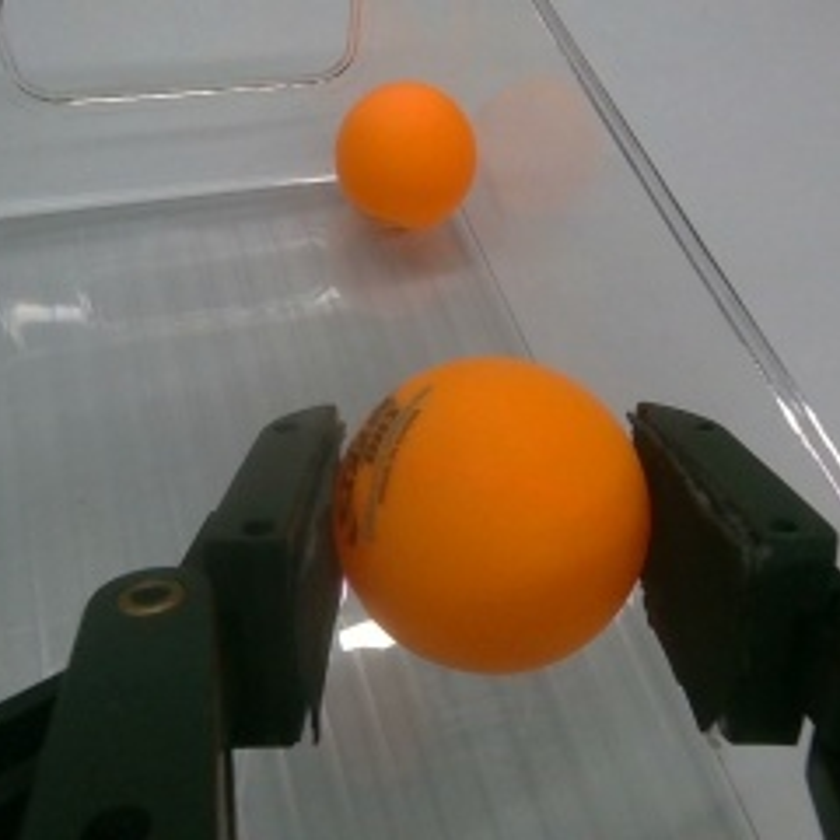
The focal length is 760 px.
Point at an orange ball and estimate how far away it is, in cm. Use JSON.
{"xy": [488, 516], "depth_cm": 7.1}
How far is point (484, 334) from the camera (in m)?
0.219
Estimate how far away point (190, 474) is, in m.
0.185
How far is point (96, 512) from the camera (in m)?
0.177
